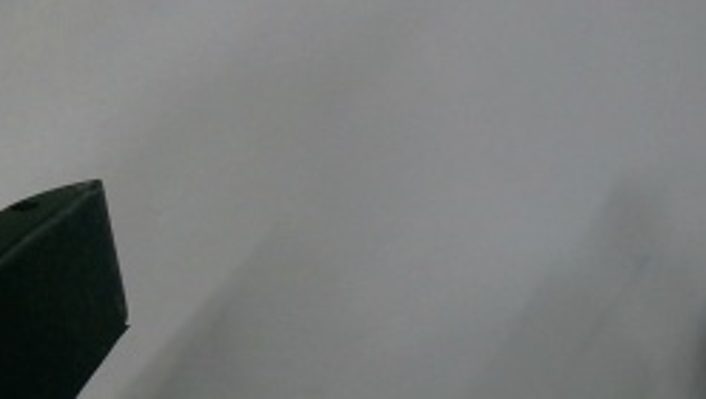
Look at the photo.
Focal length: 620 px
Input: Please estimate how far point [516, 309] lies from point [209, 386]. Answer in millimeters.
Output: 58 mm.
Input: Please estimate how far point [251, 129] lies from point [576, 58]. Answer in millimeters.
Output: 73 mm.
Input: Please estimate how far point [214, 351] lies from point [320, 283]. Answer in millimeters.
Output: 23 mm.
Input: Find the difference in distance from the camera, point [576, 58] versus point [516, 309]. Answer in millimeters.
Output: 22 mm.
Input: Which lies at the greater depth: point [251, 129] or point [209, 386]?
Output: Point [251, 129].
